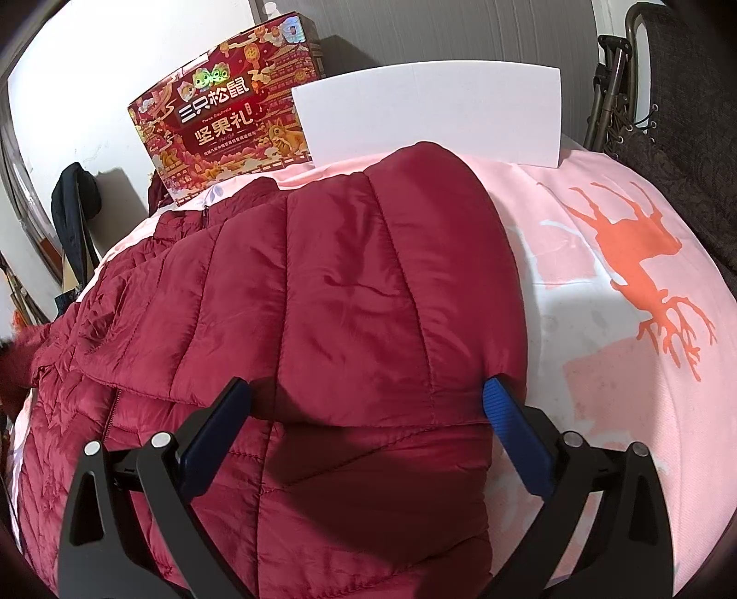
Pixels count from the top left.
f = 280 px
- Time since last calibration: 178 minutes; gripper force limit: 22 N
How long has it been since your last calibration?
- 178 minutes
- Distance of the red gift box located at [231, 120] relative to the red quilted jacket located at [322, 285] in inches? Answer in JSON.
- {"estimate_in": 18.6}
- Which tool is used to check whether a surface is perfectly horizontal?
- A spirit level
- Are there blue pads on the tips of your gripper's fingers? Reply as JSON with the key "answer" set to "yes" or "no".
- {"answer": "yes"}
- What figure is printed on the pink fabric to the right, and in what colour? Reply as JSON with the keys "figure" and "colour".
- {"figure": "deer with antlers", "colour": "orange"}
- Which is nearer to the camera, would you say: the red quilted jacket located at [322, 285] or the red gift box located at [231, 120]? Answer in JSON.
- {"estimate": "red quilted jacket"}
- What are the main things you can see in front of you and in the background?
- Quilted jacket, printed box, white panel, pink sheet, dark hanging item
